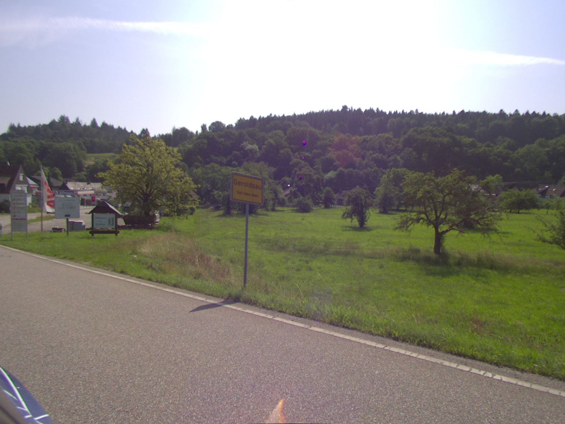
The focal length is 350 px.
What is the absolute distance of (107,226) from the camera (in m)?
26.3

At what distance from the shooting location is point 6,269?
1098cm

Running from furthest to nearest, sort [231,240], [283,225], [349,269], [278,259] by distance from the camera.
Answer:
[283,225]
[231,240]
[278,259]
[349,269]

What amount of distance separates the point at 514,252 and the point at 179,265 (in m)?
29.2

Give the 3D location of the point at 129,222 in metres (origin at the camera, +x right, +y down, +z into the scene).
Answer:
(-18.44, 1.18, 43.02)

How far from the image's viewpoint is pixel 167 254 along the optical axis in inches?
536

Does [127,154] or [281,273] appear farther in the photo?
[127,154]

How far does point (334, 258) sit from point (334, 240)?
10.6 meters

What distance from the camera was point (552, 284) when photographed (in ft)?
60.4

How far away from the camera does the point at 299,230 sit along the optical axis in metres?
45.0

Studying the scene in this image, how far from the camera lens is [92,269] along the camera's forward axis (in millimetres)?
11069

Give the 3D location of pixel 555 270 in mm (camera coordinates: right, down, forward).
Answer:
(17299, 3595, 21826)

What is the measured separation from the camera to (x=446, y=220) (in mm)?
24748

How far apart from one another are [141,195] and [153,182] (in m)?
2.23

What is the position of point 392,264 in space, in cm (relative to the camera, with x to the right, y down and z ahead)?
(756, 349, 2388)

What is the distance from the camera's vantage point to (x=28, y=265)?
11.9 m

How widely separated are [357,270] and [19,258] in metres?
16.6

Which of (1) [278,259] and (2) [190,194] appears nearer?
(1) [278,259]

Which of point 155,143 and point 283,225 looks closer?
point 155,143

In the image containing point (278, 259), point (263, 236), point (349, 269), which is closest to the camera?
point (349, 269)

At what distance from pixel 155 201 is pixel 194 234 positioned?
22.7 feet

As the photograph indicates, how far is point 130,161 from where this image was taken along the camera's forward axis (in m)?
39.6

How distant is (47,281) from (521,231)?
5446 centimetres
